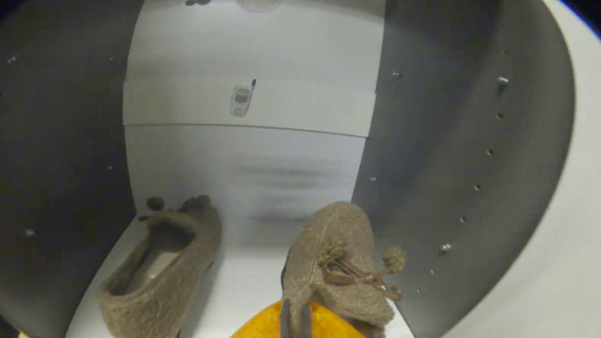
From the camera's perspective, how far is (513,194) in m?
0.110

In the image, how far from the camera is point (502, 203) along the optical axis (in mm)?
118

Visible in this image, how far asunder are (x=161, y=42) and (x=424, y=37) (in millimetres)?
313

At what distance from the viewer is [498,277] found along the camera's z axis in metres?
0.104

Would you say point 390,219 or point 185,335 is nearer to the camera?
point 185,335

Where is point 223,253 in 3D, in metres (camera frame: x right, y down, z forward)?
(-0.089, 0.109, 0.261)

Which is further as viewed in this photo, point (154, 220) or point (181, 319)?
point (154, 220)

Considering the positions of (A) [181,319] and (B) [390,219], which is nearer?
(A) [181,319]

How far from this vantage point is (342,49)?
0.303 meters

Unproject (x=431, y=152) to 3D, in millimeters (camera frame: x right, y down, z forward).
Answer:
(117, -21, 204)

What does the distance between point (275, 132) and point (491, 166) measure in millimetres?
254

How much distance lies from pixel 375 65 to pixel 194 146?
10.90 inches

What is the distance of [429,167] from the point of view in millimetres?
204

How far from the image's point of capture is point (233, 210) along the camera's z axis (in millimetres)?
351

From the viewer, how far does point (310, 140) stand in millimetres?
335

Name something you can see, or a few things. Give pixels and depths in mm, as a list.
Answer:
- pale back panel (255, 89): 302 mm

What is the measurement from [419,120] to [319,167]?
0.535 feet

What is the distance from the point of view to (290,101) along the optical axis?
0.315 meters
